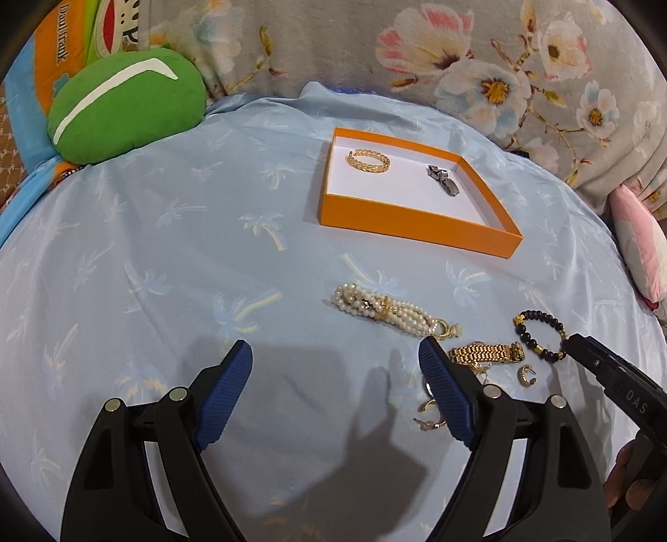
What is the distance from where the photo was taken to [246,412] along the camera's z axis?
0.108 meters

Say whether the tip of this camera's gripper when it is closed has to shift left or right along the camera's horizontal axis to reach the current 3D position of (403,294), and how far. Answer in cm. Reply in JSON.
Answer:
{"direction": "right", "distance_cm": 5.0}

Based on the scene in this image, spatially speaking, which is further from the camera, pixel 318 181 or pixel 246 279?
pixel 318 181

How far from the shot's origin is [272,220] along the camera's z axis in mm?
214

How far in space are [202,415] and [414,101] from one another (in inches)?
23.04

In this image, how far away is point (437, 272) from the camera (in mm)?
198

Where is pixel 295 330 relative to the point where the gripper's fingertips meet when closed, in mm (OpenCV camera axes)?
(-22, 0, 16)

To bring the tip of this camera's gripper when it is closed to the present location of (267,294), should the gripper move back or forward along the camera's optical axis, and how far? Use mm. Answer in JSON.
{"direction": "forward", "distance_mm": 31}

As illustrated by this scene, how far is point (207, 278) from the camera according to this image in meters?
0.161

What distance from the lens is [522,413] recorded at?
0.058 meters

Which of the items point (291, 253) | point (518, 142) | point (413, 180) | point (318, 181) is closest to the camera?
point (291, 253)

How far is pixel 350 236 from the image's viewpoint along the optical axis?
0.700 ft

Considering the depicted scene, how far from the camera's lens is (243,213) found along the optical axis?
0.215 meters

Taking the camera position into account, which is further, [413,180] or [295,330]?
[413,180]

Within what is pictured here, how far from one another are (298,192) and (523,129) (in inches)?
22.50

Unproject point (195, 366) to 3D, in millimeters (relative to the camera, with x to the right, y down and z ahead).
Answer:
(-76, 53, 119)

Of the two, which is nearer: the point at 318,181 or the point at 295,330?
the point at 295,330

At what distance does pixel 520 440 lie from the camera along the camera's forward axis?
0.341ft

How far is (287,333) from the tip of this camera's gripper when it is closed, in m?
0.030

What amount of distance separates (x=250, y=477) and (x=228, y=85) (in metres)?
0.632

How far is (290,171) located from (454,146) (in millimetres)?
307

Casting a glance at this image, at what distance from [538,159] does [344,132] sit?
528mm

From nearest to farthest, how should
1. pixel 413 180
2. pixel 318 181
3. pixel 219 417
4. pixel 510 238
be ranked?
pixel 219 417, pixel 510 238, pixel 318 181, pixel 413 180

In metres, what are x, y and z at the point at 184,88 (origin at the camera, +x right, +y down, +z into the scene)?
(-0.292, -0.357, 0.343)

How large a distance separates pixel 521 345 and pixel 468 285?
69 mm

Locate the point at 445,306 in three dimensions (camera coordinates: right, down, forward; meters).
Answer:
(0.083, 0.026, 0.175)

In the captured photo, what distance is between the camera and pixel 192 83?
1.177 feet
